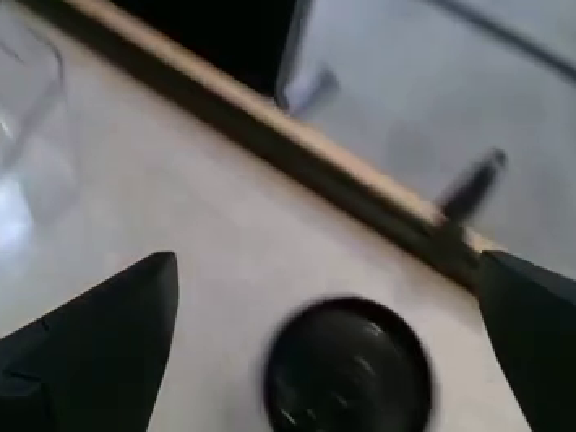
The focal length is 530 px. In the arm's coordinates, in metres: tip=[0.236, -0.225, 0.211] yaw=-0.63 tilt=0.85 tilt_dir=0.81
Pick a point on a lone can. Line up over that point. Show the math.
Lone can: at (349, 382)
Spot straight below the gripper: (283, 339)
Gap right in the image ~ 0.021 m
Gap up in the image ~ -0.013 m
Image right, in the arm's axes = (cos(yaw), sin(yaw)) = (cos(-0.63), sin(-0.63)) = (0.808, -0.589)
Image up, in the arm's axes = (-sin(yaw), cos(yaw)) = (0.589, 0.808)
Move = gap right * image right + gap up * image up = 0.021 * (0.808, -0.589) + (-0.013) * (0.589, 0.808) = (0.009, -0.023) m
Goal = tip + move = (0.236, -0.225) + (0.009, -0.023) = (0.245, -0.248) m
Distance to move = sqrt(0.009**2 + (-0.023)**2) = 0.025 m
Already lined up (within 0.02 m)? 0.025 >= 0.02, so no
